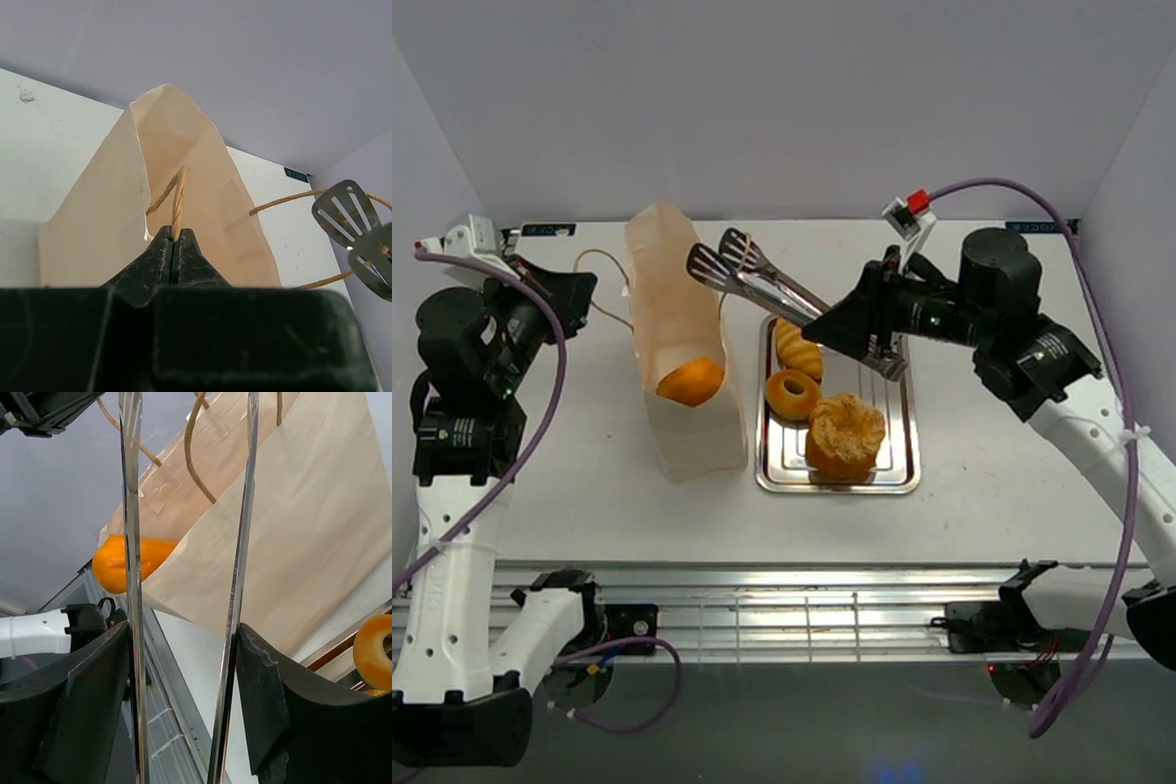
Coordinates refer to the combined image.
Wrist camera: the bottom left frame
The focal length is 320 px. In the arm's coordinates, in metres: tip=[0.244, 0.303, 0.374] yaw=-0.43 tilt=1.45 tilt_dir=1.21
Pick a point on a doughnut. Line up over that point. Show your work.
Doughnut: pixel (391, 650)
Spot straight below the gripper: (328, 730)
Error right in the image ≈ 0.095 m
Error up in the image ≈ 0.080 m
Image right, in the arm's axes = (cos(yaw), sin(yaw)) = (cos(-0.43), sin(-0.43)) = (0.909, -0.417)
Image up, in the arm's axes = (-sin(yaw), cos(yaw)) = (0.417, 0.909)
Move = error right × image right + error up × image up = 0.095 × (0.909, -0.417) + 0.080 × (0.417, 0.909) = (0.120, 0.033) m
Target = tip + move = (0.244, 0.303) + (0.120, 0.033) = (0.364, 0.336) m
Length of the move = √(0.120² + 0.033²) = 0.124 m
Lined up already (within 0.02 m)? 0.124 ≥ 0.02, so no
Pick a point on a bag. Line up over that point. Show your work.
Bag: pixel (295, 540)
Spot straight below the gripper: (328, 730)
Error right in the image ≈ 0.034 m (measured parallel to the ground, though from here the point appears left of the landing spot)
Error up in the image ≈ 0.154 m
Image right, in the arm's axes = (cos(yaw), sin(yaw)) = (cos(-0.43), sin(-0.43)) = (0.909, -0.417)
Image up, in the arm's axes = (-sin(yaw), cos(yaw)) = (0.417, 0.909)
Move = error right × image right + error up × image up = 0.034 × (0.909, -0.417) + 0.154 × (0.417, 0.909) = (0.095, 0.126) m
Target = tip + move = (0.244, 0.303) + (0.095, 0.126) = (0.339, 0.429) m
Length of the move = √(0.095² + 0.126²) = 0.158 m
Lined up already (within 0.02 m)? 0.158 ≥ 0.02, so no
